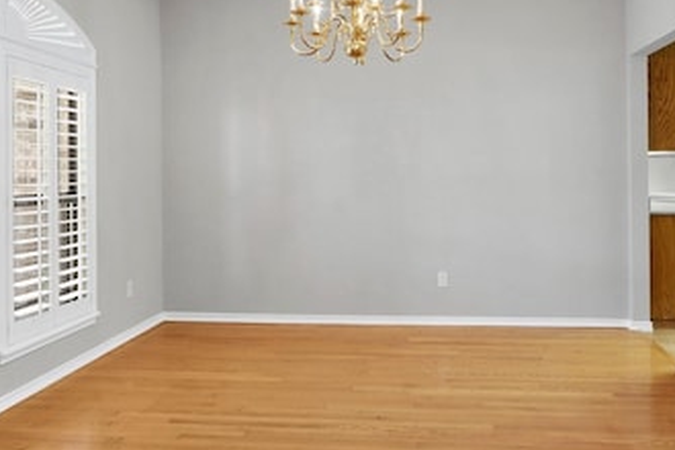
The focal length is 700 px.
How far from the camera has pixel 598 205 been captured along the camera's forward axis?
5714 millimetres

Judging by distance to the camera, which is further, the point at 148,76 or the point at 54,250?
the point at 148,76

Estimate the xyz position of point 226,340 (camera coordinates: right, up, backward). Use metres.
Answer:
(-0.85, -0.88, -5.53)

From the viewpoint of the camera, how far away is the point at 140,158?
573cm

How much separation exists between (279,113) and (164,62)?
1.13 metres

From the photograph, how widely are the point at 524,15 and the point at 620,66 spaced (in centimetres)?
88

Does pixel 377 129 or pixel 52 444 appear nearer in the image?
pixel 52 444

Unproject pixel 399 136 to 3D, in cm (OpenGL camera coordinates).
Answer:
(53, 76, -589)

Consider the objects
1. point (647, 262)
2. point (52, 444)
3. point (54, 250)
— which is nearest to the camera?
point (52, 444)

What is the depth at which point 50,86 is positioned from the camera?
4.35m

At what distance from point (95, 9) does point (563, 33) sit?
11.9 ft

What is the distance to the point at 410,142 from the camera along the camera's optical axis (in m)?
5.89

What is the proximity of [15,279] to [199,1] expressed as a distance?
10.00ft

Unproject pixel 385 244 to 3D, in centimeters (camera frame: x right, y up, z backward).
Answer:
(41, -16, -599)

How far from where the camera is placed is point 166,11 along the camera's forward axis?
6.11m

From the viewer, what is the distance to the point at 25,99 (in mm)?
4132

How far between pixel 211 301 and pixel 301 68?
217 cm

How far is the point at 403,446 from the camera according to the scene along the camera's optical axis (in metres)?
3.36

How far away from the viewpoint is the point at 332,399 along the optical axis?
4.06 meters

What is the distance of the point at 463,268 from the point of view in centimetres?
591

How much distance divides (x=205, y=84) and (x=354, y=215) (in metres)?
1.73

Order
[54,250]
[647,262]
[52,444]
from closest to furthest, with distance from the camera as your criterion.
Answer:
1. [52,444]
2. [54,250]
3. [647,262]
